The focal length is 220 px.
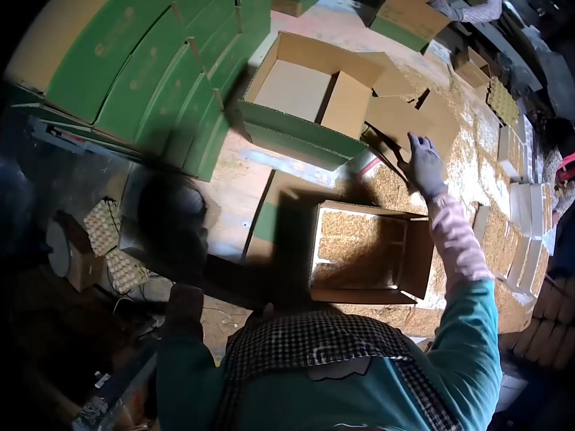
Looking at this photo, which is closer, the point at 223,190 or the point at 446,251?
the point at 446,251

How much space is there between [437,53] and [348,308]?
3.847 feet

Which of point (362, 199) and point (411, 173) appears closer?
point (411, 173)

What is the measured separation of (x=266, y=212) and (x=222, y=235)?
0.148m

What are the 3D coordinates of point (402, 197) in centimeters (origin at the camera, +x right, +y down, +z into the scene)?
(34.7, -5.6, 60.3)

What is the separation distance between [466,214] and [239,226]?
0.806m

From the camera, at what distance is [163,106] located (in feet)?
0.897

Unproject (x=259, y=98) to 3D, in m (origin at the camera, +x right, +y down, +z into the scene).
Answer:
(-0.067, -0.255, 0.433)

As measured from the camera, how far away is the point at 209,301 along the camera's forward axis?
4.281ft

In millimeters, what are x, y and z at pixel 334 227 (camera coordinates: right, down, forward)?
(104, 27, 485)

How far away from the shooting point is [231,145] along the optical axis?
0.602 meters

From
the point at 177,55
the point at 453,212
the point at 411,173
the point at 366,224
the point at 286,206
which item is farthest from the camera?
the point at 286,206

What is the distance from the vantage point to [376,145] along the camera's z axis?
1.895 feet

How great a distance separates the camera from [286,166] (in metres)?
0.610

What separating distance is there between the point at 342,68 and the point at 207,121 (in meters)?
0.330

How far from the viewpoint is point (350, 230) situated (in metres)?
0.490

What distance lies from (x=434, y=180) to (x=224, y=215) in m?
0.519

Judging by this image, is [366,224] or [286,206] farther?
[286,206]

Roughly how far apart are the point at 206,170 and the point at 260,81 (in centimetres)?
26.3

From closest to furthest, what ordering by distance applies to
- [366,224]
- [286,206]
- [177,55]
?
[177,55], [366,224], [286,206]

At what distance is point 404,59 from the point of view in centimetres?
62.2

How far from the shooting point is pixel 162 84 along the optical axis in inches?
9.83

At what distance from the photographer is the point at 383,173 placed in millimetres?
611
